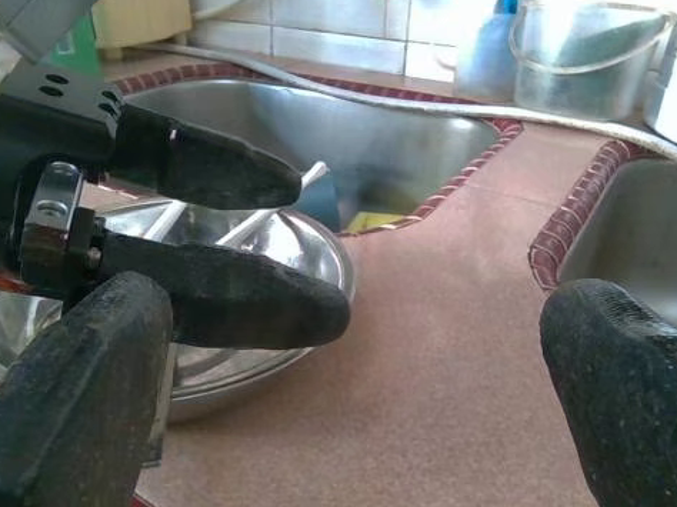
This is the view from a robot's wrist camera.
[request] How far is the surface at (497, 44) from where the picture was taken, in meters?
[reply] 0.52m
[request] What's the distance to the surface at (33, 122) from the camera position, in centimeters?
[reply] 13cm
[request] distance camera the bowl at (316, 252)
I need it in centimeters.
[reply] 23cm
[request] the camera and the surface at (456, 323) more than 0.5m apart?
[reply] Nope
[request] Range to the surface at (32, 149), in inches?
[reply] 5in
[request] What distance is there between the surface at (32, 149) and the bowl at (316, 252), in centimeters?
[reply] 11cm
